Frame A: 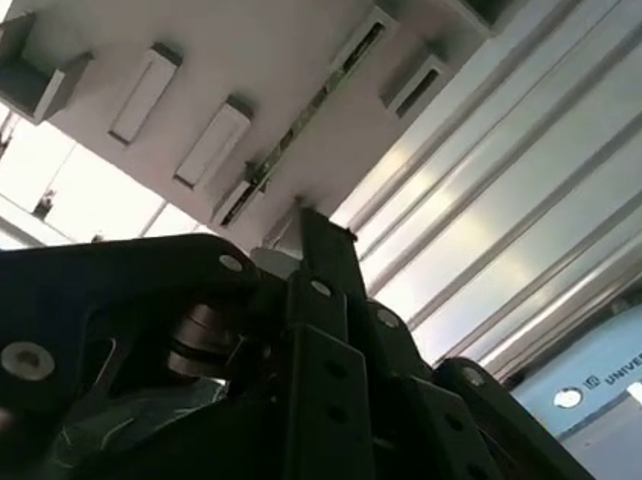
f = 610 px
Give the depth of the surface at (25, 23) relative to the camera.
about 30.3 centimetres
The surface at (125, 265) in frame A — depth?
about 10.0 centimetres
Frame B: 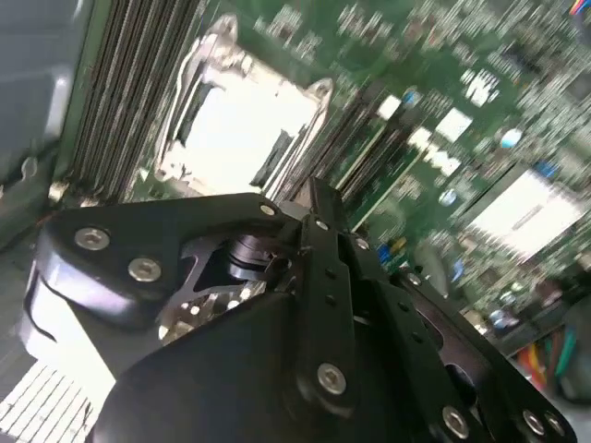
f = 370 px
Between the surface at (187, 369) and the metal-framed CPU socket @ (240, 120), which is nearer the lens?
the surface at (187, 369)
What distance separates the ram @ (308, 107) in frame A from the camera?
about 33.5 centimetres
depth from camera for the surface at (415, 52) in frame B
about 17.3 centimetres
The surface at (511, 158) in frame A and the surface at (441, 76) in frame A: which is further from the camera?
the surface at (511, 158) in frame A
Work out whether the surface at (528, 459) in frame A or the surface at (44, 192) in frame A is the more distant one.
the surface at (44, 192) in frame A
